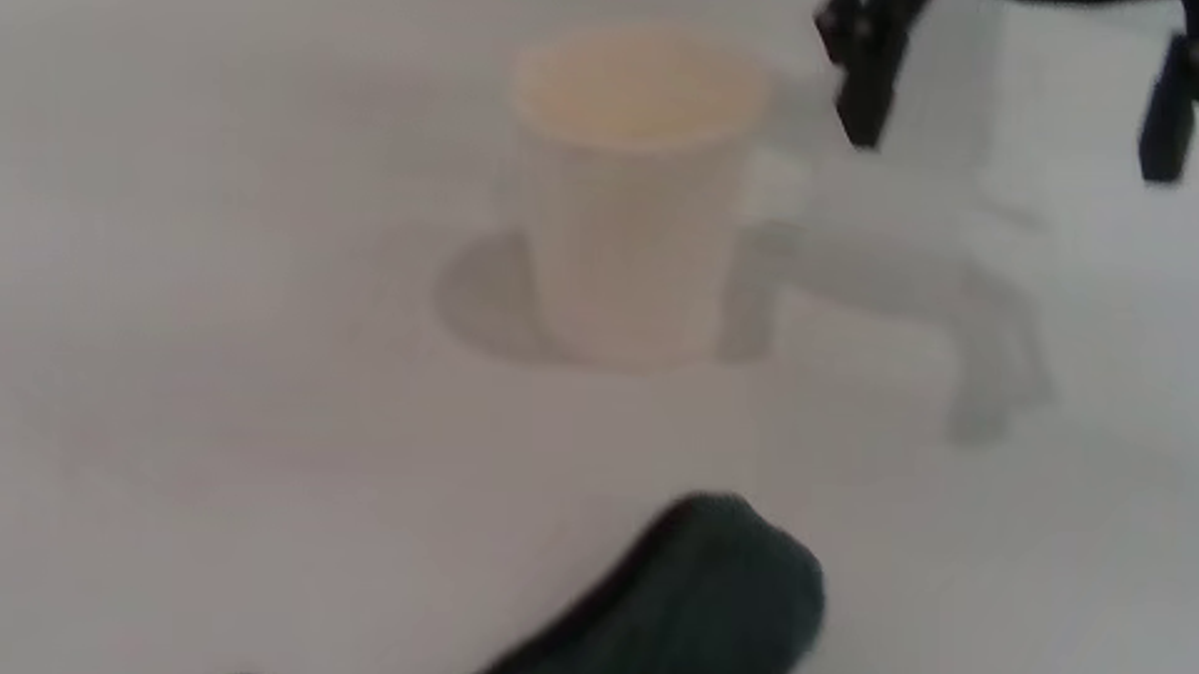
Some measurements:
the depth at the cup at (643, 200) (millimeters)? around 394 mm
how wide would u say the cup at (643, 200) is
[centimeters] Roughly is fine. around 6 cm
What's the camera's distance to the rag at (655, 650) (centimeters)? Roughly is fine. around 32 cm
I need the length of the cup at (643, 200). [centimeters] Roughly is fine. around 10 cm
